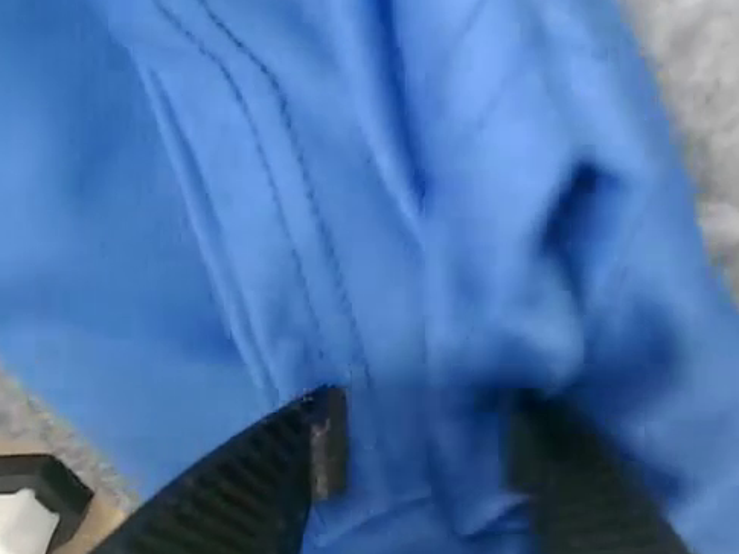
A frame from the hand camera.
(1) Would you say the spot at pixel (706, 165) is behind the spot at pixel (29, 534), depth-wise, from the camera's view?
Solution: No.
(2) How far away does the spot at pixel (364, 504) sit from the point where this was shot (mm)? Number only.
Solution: 129
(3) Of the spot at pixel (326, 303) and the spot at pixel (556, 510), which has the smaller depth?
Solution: spot at pixel (556, 510)
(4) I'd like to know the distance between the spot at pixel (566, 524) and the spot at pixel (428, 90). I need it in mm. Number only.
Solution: 63
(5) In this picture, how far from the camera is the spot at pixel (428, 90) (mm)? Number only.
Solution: 101
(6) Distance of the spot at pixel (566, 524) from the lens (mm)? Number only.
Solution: 88
